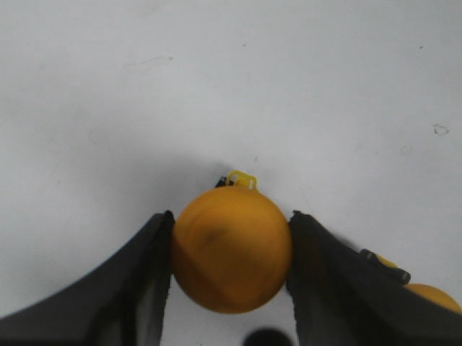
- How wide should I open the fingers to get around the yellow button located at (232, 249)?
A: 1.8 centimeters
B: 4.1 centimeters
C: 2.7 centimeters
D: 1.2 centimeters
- B
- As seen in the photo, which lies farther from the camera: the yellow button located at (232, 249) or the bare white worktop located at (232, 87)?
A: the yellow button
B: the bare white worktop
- B
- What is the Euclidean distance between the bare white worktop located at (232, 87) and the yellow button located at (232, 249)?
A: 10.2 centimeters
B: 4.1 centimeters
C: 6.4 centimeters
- A
